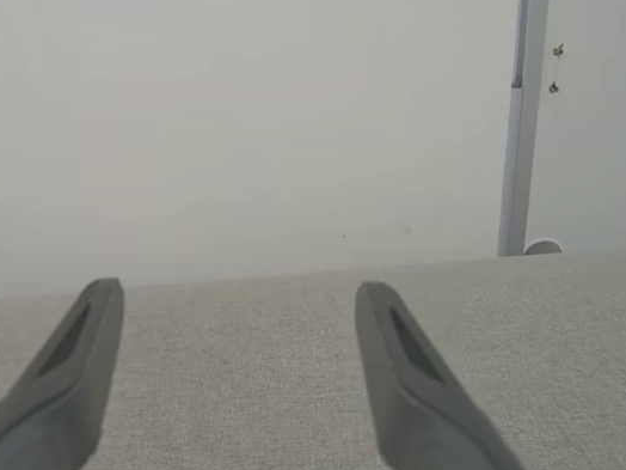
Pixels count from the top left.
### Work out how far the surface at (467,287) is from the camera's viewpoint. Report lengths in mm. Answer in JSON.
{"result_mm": 452}

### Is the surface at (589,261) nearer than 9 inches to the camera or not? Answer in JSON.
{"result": false}

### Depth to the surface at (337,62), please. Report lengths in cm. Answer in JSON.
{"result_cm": 58.8}

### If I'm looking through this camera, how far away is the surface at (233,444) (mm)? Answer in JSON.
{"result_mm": 305}

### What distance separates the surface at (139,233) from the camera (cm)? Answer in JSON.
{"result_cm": 62.9}

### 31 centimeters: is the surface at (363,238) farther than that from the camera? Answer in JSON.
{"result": true}

